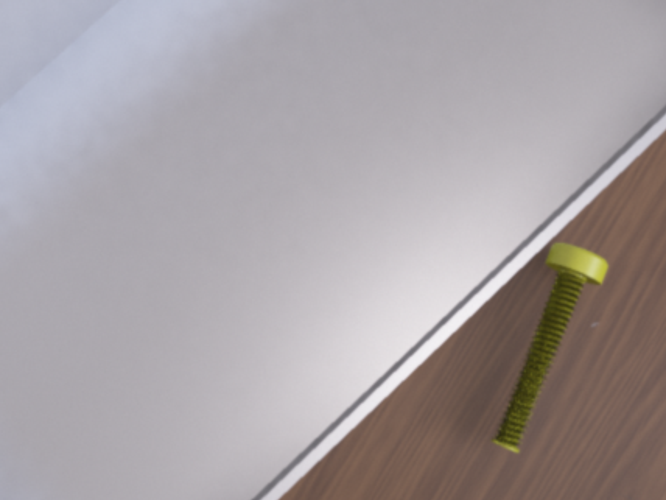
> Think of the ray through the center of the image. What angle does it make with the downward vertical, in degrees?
6
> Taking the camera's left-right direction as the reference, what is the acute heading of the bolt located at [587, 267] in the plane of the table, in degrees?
67
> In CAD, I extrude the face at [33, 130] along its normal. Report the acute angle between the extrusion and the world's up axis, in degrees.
0
